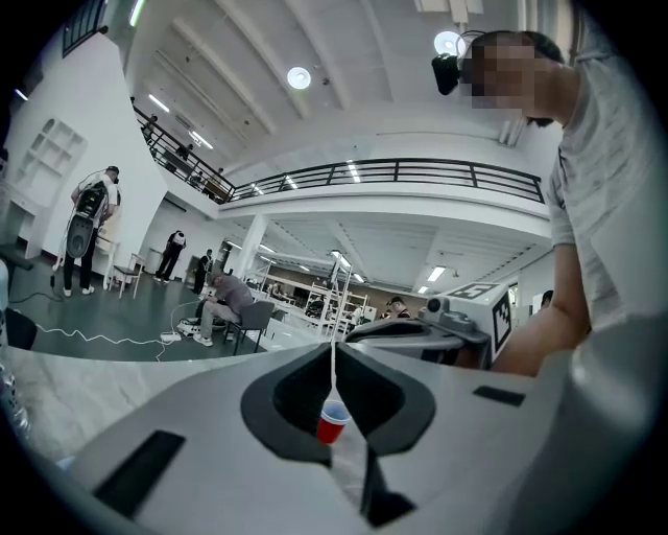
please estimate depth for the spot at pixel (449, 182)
Around 2042 mm.
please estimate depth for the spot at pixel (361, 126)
Around 3294 mm.
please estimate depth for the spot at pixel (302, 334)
Around 2508 mm.
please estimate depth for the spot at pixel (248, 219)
Around 3764 mm.
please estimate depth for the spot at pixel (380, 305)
Around 5544 mm.
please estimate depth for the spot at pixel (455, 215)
Around 1639 mm.
